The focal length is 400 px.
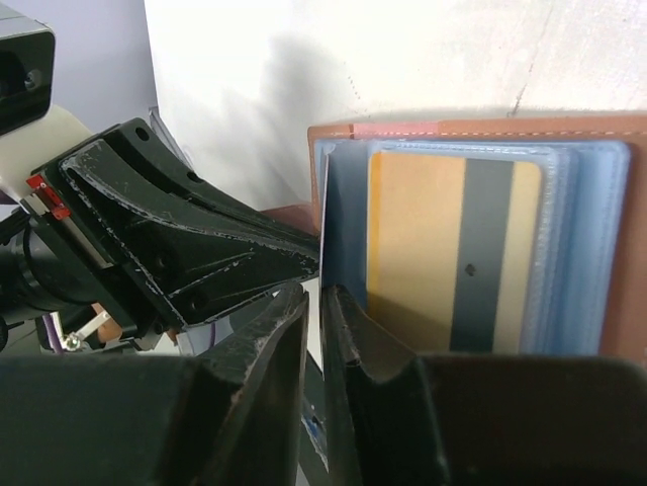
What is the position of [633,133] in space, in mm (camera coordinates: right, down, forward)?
(64, -22, 81)

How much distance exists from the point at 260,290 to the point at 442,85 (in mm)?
131

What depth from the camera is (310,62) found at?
181 mm

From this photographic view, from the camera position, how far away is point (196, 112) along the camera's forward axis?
37.6cm

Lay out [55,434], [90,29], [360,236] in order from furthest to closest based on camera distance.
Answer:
1. [90,29]
2. [360,236]
3. [55,434]

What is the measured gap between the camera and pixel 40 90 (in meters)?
0.181

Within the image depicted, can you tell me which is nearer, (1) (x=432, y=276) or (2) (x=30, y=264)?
(1) (x=432, y=276)

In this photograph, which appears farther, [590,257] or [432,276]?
[432,276]

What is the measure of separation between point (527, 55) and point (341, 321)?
0.080m

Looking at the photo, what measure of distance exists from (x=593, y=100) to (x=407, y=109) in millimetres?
59

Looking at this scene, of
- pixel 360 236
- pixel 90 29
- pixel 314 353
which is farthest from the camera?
pixel 90 29

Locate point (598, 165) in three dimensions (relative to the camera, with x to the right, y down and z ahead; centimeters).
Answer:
(5.8, -1.6, 8.3)

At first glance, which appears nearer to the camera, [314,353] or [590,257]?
[590,257]

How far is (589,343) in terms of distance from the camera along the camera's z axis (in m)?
0.092

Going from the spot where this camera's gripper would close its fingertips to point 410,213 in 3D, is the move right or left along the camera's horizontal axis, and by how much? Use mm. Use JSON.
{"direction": "right", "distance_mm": 30}

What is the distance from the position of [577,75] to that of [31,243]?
0.228 metres

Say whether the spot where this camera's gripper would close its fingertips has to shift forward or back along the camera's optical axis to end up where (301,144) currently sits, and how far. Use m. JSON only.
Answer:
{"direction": "forward", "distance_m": 0.056}

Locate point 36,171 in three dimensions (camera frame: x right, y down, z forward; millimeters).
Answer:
(-121, -30, 165)

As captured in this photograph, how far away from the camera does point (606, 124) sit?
0.085 metres

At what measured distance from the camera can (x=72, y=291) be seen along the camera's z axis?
0.197 meters

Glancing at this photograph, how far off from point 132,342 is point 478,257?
0.163 m

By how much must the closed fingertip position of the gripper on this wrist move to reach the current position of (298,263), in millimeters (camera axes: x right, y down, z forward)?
(-10, -8, 50)

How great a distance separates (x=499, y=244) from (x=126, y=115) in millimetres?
707

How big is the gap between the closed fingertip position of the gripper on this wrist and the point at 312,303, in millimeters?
91

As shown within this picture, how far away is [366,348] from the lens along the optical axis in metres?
0.082

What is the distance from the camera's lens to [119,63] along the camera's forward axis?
616 millimetres

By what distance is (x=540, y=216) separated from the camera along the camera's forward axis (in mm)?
92
